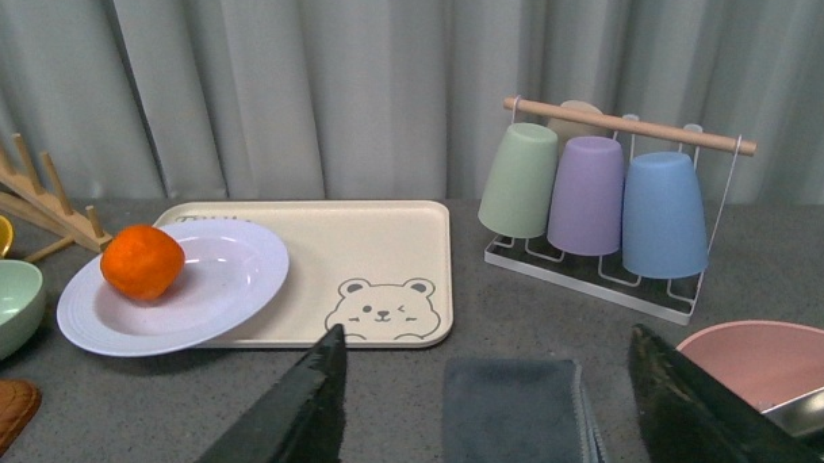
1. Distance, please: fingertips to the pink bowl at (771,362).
Distance is 411 millimeters.
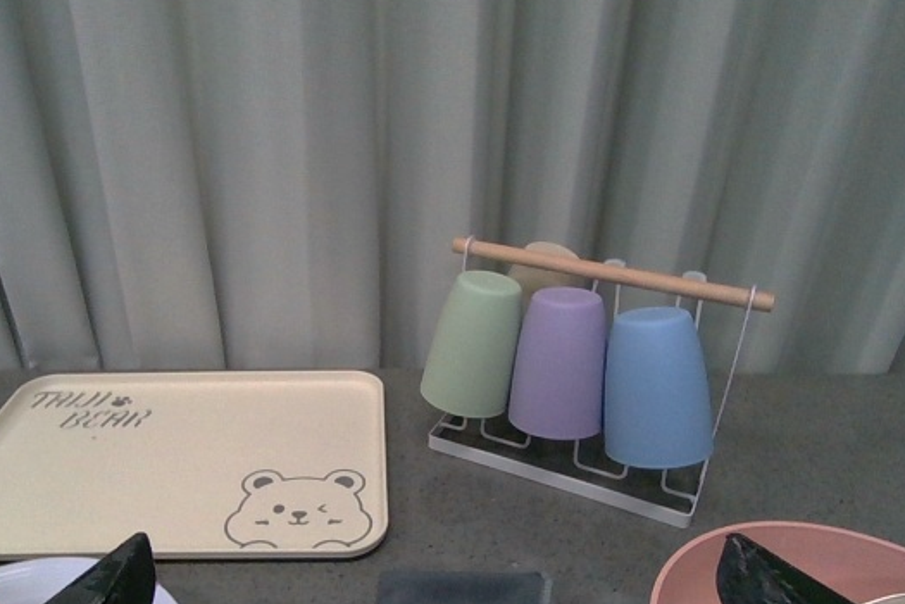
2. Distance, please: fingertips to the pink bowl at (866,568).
Distance is 413 millimeters.
